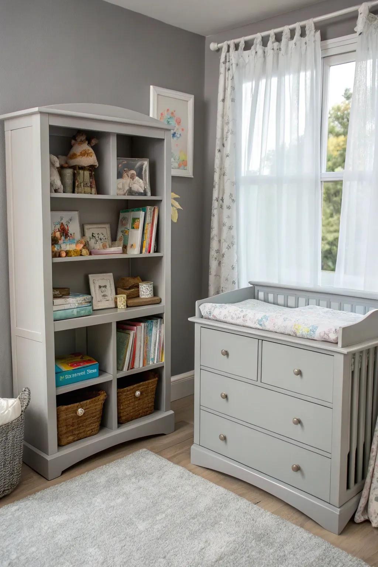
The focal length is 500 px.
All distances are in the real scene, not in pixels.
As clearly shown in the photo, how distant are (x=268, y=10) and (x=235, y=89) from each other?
468mm

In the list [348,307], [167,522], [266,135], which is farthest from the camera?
[266,135]

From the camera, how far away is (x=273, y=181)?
9.86 feet

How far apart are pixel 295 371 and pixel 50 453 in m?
1.22

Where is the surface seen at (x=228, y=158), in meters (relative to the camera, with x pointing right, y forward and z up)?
(0.25, 3.21, 0.79)

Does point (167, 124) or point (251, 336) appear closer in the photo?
point (251, 336)

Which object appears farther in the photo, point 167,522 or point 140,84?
point 140,84

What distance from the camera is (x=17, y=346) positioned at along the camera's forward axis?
2523 mm

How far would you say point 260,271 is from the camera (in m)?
3.14

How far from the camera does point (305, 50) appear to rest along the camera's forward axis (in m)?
2.79

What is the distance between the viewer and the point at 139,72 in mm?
3043

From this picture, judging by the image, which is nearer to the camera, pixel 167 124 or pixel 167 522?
pixel 167 522

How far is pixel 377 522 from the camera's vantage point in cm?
201

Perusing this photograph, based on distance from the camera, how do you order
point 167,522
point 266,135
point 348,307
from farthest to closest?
1. point 266,135
2. point 348,307
3. point 167,522

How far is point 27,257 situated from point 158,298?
793 mm

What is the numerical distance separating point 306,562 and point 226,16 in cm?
290

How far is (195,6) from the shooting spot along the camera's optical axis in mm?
2885

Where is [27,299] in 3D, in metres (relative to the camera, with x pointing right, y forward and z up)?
(-0.77, 2.41, -0.08)

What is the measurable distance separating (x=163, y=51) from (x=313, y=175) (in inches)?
49.8

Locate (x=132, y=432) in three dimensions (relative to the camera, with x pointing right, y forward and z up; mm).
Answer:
(-308, 2740, -807)

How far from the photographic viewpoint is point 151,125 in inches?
105

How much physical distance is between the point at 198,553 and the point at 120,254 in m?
1.48

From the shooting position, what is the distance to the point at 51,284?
7.57 feet
